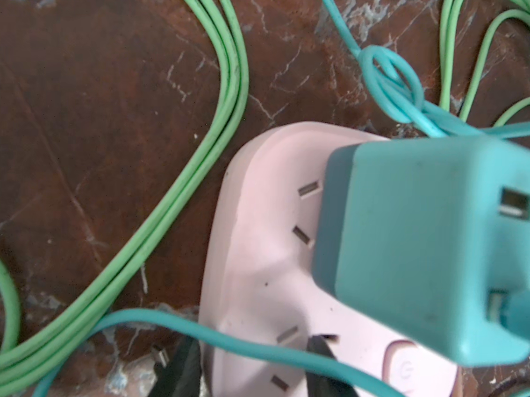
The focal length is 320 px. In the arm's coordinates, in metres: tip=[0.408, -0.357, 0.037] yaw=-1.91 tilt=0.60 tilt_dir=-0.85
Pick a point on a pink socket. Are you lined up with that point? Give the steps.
Pink socket: at (262, 266)
Going straight down, the gripper lands at: (250, 358)
Offset right in the picture ≈ 0.002 m
Offset up in the picture ≈ 0.026 m
Picture right, in the arm's axes = (cos(yaw), sin(yaw)) = (cos(-1.91), sin(-1.91)) = (-0.333, -0.943)
Picture up, in the arm's axes = (-sin(yaw), cos(yaw)) = (0.943, -0.333)
Move = offset right · picture right + offset up · picture up = 0.002 · (-0.333, -0.943) + 0.026 · (0.943, -0.333) = (0.024, -0.011) m
Goal = tip + move = (0.408, -0.357) + (0.024, -0.011) = (0.432, -0.368) m
Length of the move = √(0.024² + (-0.011)²) = 0.026 m
Lined up (within 0.02 m)? 0.026 ≥ 0.02, so no
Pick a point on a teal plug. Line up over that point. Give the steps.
Teal plug: at (428, 246)
Going straight down, the gripper lands at: (250, 358)
Offset right in the picture ≈ 0.022 m
Offset up in the picture ≈ 0.036 m
Picture right, in the arm's axes = (cos(yaw), sin(yaw)) = (cos(-1.91), sin(-1.91)) = (-0.333, -0.943)
Picture up, in the arm's axes = (-sin(yaw), cos(yaw)) = (0.943, -0.333)
Move = offset right · picture right + offset up · picture up = 0.022 · (-0.333, -0.943) + 0.036 · (0.943, -0.333) = (0.027, -0.033) m
Goal = tip + move = (0.408, -0.357) + (0.027, -0.033) = (0.435, -0.390) m
Length of the move = √(0.027² + (-0.033)²) = 0.043 m
Already lined up (within 0.02 m)? 0.043 ≥ 0.02, so no
